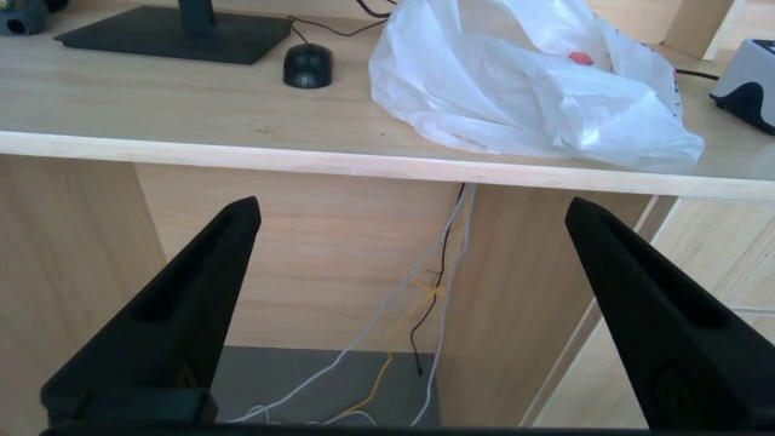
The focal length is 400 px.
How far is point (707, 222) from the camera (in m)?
0.338
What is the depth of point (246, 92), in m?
0.383
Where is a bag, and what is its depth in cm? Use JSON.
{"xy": [512, 76], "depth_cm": 26.0}
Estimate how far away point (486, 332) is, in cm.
73.0
